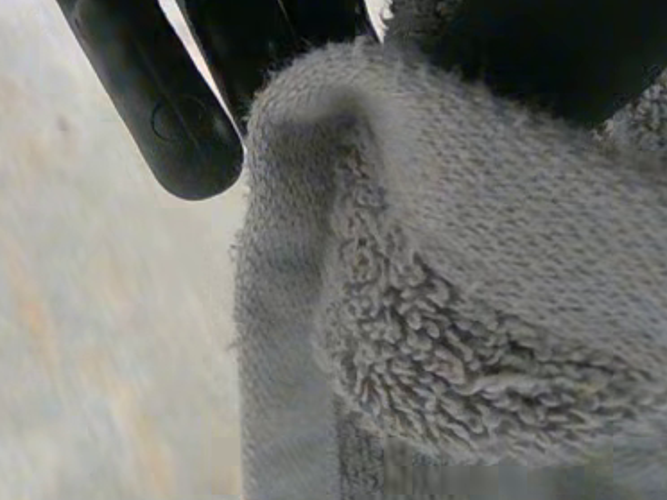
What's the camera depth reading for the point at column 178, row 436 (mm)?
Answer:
578mm
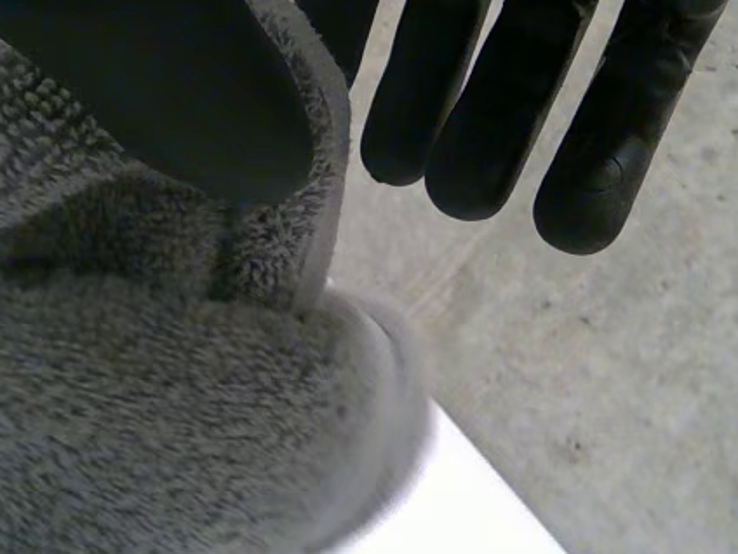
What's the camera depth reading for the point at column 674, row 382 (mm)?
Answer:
616mm
